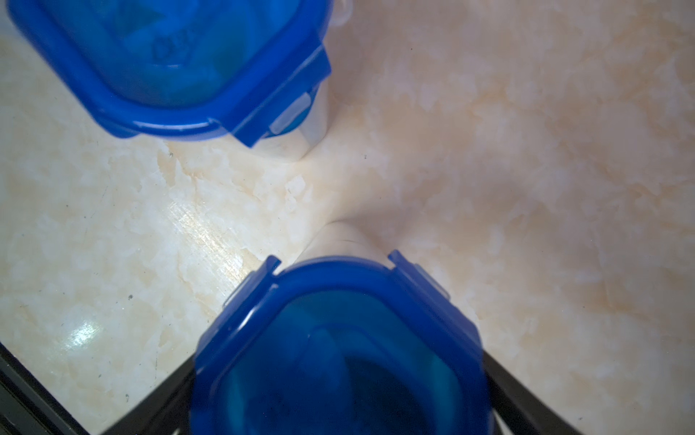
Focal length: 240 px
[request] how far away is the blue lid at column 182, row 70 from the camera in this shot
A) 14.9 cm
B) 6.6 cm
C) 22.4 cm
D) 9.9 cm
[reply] B
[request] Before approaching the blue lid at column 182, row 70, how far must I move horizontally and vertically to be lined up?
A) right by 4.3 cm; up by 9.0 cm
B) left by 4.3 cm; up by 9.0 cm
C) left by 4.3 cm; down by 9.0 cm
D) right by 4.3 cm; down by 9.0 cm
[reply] B
